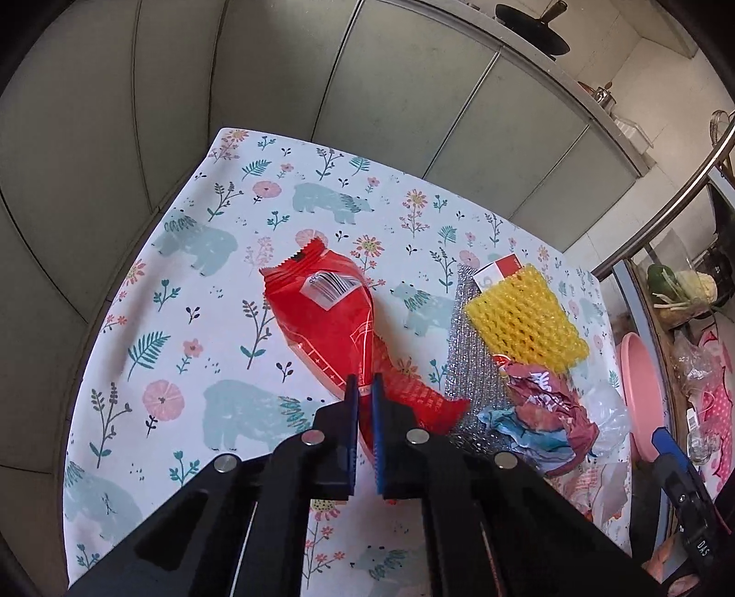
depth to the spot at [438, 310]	19.6 centimeters
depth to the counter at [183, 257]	14.6 centimeters
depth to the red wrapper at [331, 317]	12.9 centimeters
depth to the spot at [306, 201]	20.3 centimeters
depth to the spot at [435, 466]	6.4 centimeters
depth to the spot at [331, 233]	19.6 centimeters
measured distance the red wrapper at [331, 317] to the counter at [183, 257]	10.4 centimeters
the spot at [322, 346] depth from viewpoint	12.6 centimeters
